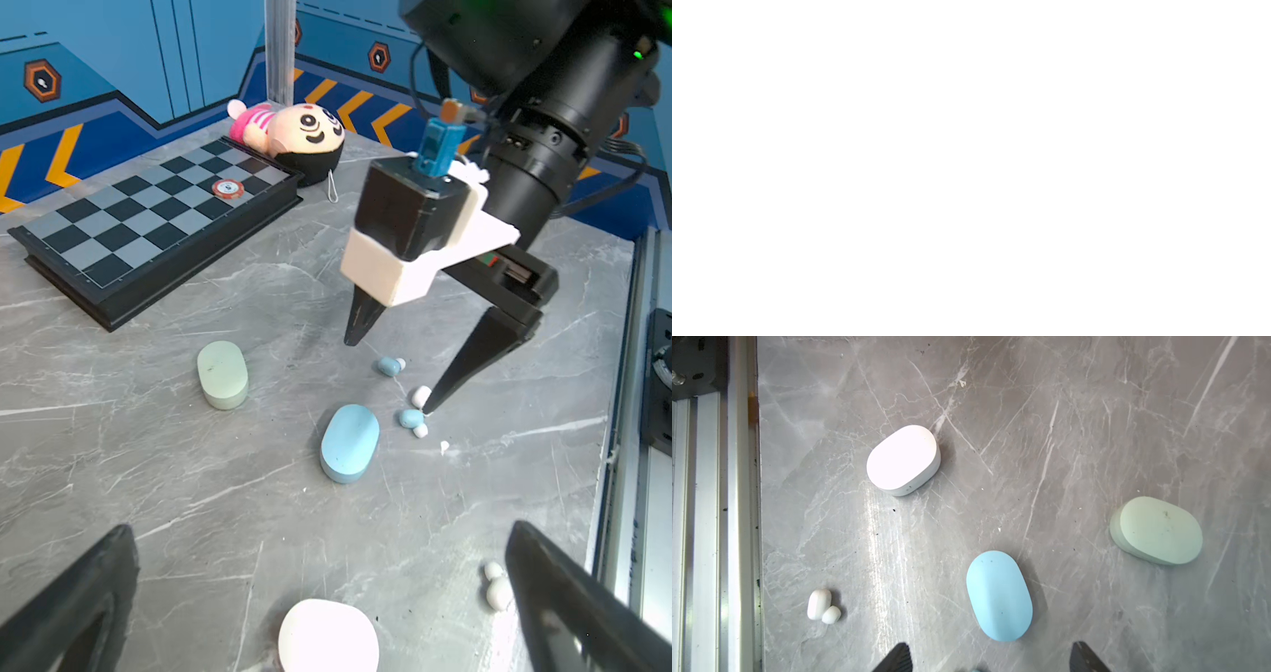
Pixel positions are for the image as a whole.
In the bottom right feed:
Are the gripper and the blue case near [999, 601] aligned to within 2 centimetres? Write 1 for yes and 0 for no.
0
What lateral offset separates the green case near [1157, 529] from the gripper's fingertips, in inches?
Around 4.8 inches to the right.
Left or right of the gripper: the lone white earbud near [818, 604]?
Left for the lone white earbud near [818, 604].
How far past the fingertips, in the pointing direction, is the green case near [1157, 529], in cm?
8.6 centimetres more.
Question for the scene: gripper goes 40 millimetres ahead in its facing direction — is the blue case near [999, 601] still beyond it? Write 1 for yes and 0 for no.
1
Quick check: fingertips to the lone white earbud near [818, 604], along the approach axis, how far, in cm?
Something like 7.2 centimetres.
